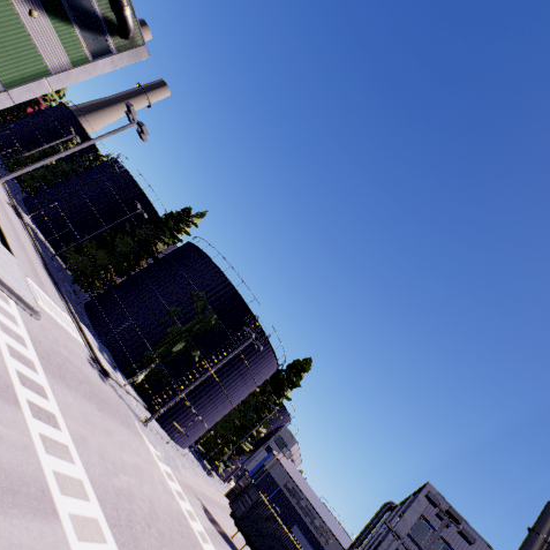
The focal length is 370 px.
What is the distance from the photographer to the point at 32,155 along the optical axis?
54457 mm

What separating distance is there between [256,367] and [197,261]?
12484 mm

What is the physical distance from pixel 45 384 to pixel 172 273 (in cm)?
2270

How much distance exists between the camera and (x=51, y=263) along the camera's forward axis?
1464 inches

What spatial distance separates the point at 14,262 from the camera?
75.0 feet

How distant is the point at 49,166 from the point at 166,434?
4558cm

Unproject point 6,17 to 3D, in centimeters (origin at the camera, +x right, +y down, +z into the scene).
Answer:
(-1639, -1582, 2227)

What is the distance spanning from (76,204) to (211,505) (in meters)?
36.3

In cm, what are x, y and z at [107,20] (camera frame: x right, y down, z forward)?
(-1180, -1810, 2526)

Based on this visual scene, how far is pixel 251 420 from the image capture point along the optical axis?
47.7 m

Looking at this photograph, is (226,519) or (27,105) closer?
(226,519)

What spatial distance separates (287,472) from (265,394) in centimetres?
3646

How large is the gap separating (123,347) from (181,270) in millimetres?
9575

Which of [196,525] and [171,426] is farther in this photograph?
[171,426]

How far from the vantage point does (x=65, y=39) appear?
970 inches

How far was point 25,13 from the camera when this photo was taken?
22.6 meters

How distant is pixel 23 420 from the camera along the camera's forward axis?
12.5 m

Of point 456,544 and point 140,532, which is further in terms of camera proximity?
point 456,544

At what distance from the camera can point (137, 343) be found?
114ft

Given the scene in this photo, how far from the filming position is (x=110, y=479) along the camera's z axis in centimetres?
1619

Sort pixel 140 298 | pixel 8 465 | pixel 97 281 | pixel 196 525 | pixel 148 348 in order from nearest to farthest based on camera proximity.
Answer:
pixel 8 465 → pixel 196 525 → pixel 148 348 → pixel 140 298 → pixel 97 281

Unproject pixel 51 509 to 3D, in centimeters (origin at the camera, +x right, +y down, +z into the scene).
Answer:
(-585, 607, 1088)

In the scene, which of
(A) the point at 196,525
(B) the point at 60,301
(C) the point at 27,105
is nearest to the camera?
(A) the point at 196,525
